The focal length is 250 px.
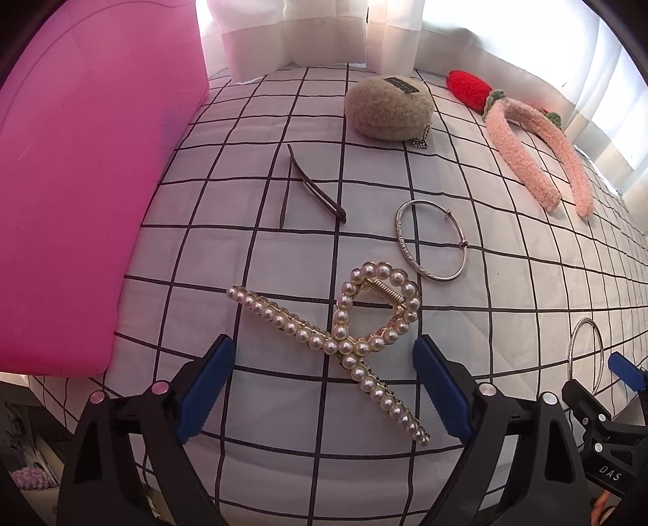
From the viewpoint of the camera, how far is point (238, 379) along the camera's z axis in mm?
108

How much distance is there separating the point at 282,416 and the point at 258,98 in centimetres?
25.5

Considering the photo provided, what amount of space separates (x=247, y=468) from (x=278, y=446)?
22 mm

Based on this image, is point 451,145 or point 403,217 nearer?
point 403,217

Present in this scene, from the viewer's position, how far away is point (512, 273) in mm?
129

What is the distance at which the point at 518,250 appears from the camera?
135mm

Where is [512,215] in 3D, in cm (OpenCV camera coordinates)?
(14.4, -4.3, 14.6)

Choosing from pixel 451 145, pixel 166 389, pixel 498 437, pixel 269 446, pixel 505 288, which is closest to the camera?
pixel 498 437

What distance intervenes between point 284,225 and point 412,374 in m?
0.105

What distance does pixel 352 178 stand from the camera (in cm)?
15.2

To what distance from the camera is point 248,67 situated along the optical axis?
0.647ft

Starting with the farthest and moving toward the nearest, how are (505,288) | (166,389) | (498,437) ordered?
(505,288)
(166,389)
(498,437)

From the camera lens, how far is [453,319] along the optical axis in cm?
11.9

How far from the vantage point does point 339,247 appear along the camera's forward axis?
13.4cm

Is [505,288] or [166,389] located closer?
[166,389]

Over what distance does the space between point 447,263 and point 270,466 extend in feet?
0.466

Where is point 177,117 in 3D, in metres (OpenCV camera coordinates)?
(-0.123, -0.130, 0.155)

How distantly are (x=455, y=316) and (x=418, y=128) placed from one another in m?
0.131

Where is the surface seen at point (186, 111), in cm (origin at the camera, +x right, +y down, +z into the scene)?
(-12.3, -14.5, 16.6)

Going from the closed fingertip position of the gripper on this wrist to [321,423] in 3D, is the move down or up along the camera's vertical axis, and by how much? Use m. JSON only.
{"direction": "down", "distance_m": 0.035}

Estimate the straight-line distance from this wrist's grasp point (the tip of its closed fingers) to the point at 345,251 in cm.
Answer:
4.7

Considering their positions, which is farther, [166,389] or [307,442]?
[307,442]

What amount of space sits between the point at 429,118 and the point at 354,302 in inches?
5.75

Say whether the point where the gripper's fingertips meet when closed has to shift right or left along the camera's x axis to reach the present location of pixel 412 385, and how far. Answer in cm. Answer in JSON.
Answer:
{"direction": "right", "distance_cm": 4.4}

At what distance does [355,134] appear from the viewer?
169 millimetres

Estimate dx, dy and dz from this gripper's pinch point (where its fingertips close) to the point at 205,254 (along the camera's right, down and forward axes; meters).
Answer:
(-0.067, -0.045, 0.002)

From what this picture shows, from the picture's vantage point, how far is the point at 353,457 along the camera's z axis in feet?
0.304
